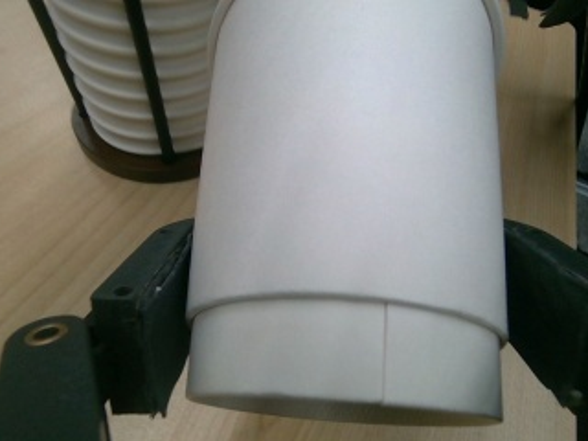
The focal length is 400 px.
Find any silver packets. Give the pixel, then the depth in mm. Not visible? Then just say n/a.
n/a
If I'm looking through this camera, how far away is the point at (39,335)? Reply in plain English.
About 64 millimeters from the camera.
